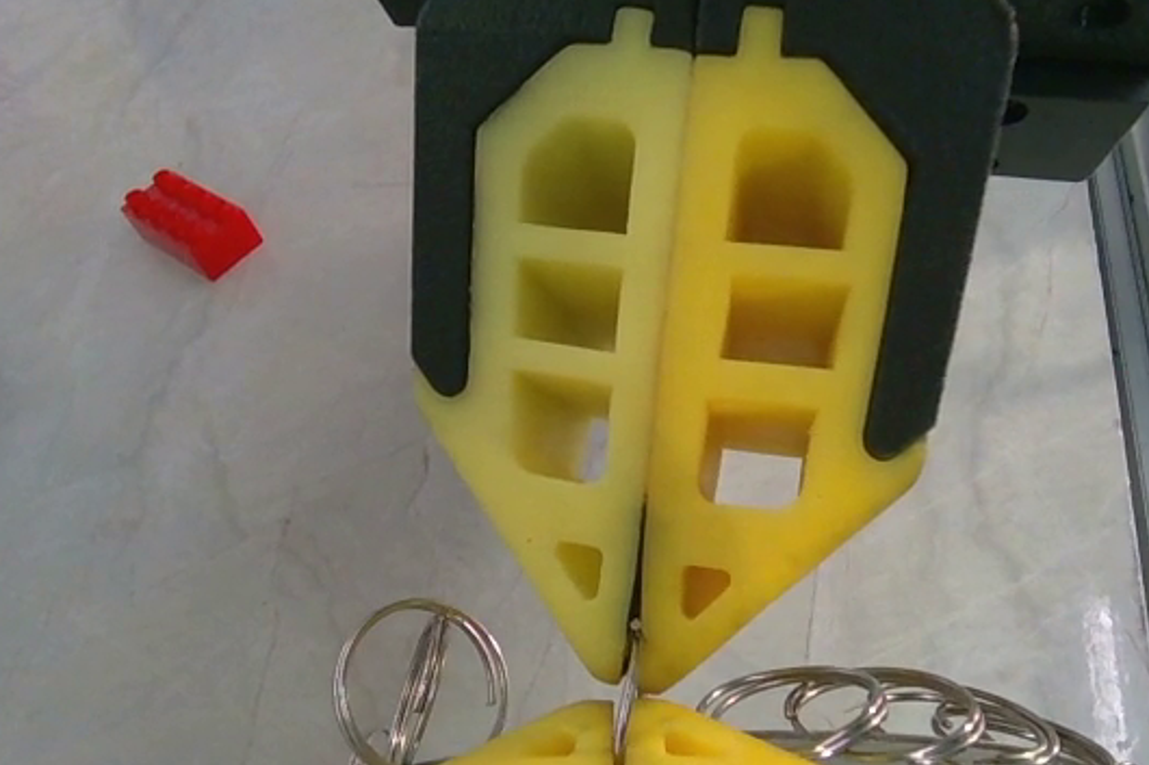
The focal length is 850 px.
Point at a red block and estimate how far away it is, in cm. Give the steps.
Position in the image: (185, 219)
Opposite edges: (171, 255), (209, 192)
Apparent size = √((209 − 171)² + (255 − 192)²) = 74 px
Actual size ≈ 3.4 cm
Depth = focal length × actual size / apparent size = 850 × 3.4 / 74 = 39.1 cm
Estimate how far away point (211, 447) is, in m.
0.332
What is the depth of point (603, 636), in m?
0.086
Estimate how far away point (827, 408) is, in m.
0.077
